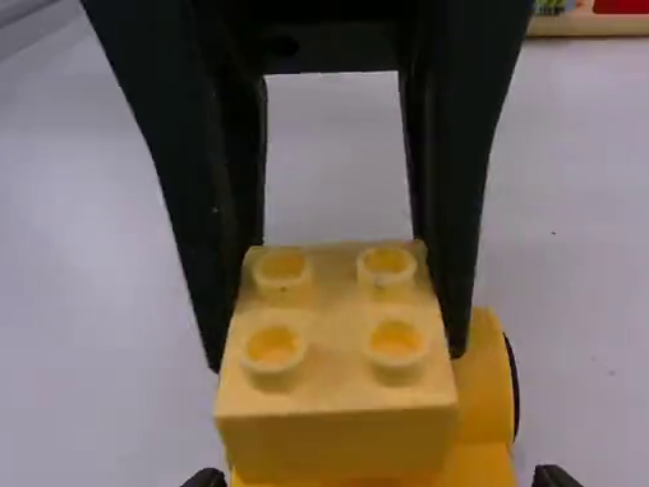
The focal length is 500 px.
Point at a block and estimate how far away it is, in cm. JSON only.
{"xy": [337, 389], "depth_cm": 7.0}
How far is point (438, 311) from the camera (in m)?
0.08
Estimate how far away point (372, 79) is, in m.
0.29
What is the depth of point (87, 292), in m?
0.16
